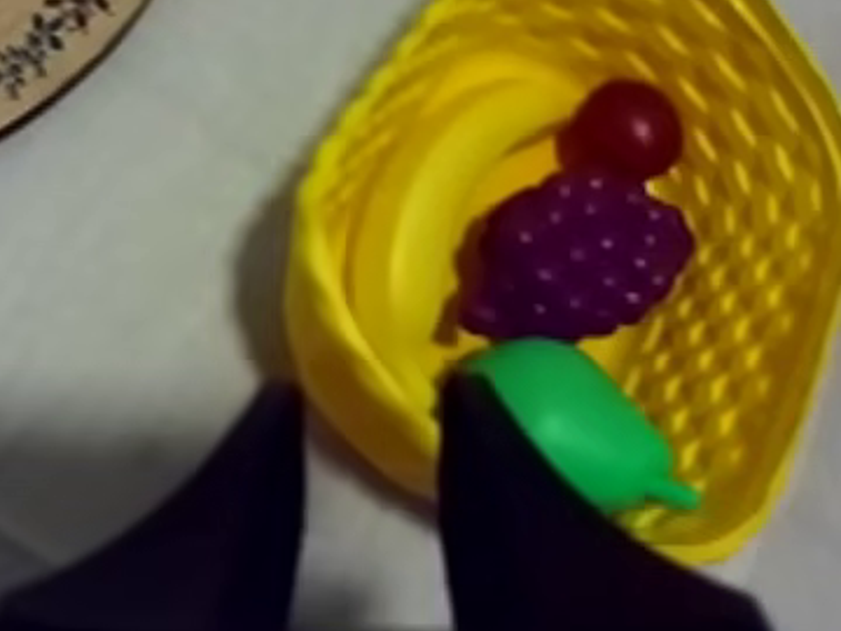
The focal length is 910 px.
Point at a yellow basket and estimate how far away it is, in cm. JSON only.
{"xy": [699, 43], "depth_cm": 35.9}
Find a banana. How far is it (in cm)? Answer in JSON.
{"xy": [445, 199], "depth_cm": 35.2}
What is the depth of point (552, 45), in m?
0.387
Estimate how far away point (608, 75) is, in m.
0.393
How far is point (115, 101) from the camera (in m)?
0.328
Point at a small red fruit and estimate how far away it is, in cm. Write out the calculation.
Location: (620, 127)
Opposite edges: (570, 117), (682, 142)
Size in the image = √((682 − 570)² + (142 − 117)²) = 115 px
Actual size ≈ 4.9 cm
Distance from the camera = focal length × actual size ÷ size in the image = 910 × 4.9 ÷ 115 = 38.8 cm
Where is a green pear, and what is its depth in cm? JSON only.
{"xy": [580, 421], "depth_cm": 29.1}
